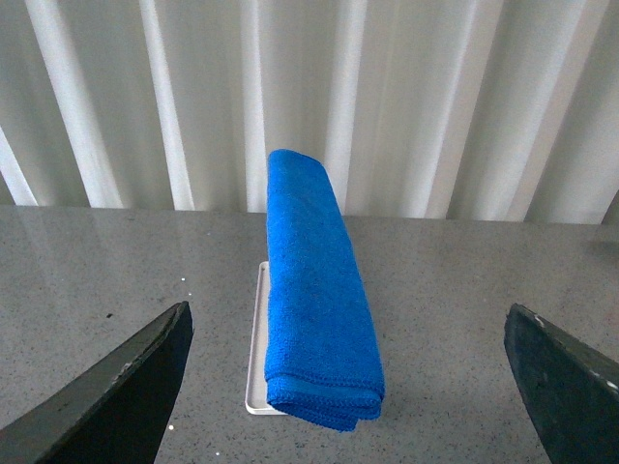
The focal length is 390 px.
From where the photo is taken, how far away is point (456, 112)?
2.032 ft

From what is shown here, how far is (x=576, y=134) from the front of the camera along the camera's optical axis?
675mm

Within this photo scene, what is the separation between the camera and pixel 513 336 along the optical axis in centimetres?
9.6

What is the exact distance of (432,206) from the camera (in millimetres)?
729

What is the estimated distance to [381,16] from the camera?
55.4cm

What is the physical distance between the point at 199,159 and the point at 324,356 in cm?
51.7

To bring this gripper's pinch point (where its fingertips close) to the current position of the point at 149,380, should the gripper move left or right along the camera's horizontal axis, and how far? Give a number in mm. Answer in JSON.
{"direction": "left", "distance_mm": 41}

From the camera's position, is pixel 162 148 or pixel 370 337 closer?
pixel 370 337

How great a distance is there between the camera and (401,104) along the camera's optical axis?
64.6 centimetres

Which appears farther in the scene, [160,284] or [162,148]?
[162,148]

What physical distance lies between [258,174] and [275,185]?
28.3 cm

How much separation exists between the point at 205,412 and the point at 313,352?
18.3cm

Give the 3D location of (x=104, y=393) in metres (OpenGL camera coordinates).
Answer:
(-0.035, -0.027, -0.066)

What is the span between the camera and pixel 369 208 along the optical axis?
2.491 ft

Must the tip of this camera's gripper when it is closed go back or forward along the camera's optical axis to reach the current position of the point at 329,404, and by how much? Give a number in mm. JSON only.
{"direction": "forward", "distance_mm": 139}

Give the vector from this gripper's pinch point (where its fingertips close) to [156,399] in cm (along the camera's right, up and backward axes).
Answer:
(-4.1, -1.3, 2.0)

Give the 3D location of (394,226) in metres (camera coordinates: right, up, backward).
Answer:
(0.157, 0.021, -0.717)

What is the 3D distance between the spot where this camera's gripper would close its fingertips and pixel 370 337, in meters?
0.198

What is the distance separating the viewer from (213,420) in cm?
36.9

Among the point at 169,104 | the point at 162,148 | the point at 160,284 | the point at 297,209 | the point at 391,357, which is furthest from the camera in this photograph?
the point at 162,148

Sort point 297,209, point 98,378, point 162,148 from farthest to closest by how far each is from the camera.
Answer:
point 162,148 > point 297,209 > point 98,378

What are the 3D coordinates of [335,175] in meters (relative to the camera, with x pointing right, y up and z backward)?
(0.047, 0.114, -0.705)

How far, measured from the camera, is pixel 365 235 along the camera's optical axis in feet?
2.244

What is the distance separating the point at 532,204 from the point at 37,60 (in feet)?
2.996

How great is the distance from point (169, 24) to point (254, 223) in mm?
335

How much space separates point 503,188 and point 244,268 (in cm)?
49.1

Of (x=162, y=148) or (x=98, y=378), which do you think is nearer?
(x=98, y=378)
